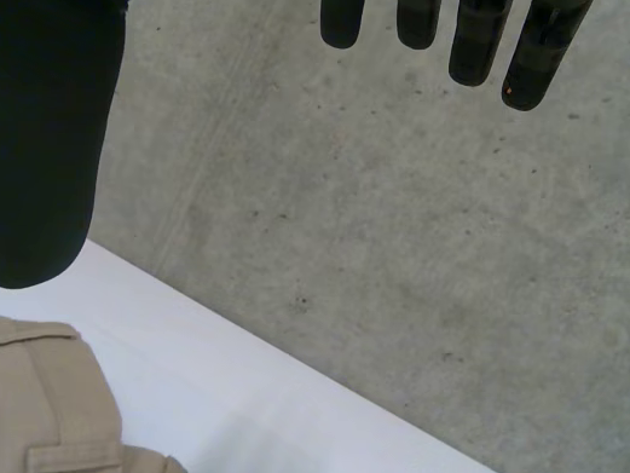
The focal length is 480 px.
Tell me the distance from the camera to point <620, 221>. Give it in m. Leave out the unit.
0.560
Find the distance between point <213, 182> and point <474, 163>. Give it in m. Leave out the unit.
0.345
Estimate the distance from the camera to point <519, 329>. Give it in m. Leave out the unit.
0.603
Camera distance of point <162, 351>, in m? Leave out the unit.
0.540
Camera distance of point <308, 255>, in m? Leave out the unit.
0.644
Let me check the distance from point <162, 351> to point <308, 255>. Give it in m. Leave out the unit.
0.218
From where this photo was taken, how far away is point <213, 182>, in m? Leave out the unit.
0.655
